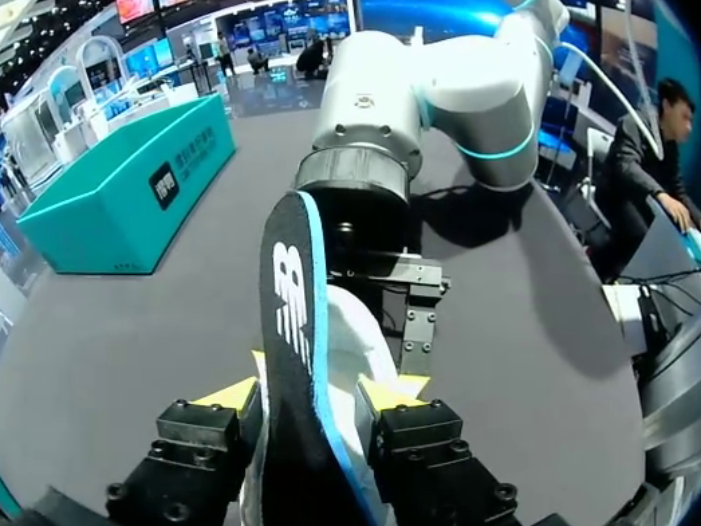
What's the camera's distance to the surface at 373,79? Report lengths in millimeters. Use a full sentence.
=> The depth of the surface at 373,79 is 209 mm.
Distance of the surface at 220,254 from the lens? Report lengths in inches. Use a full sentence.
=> The surface at 220,254 has a depth from the camera of 13.0 in.
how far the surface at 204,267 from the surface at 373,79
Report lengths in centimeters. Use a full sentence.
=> The surface at 373,79 lies at a distance from the surface at 204,267 of about 28.0 cm.
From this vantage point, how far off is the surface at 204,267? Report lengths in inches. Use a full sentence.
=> Seen from the camera, the surface at 204,267 lies at a depth of 12.4 in.
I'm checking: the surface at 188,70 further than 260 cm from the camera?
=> Yes.
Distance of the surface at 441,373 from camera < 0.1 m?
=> No.
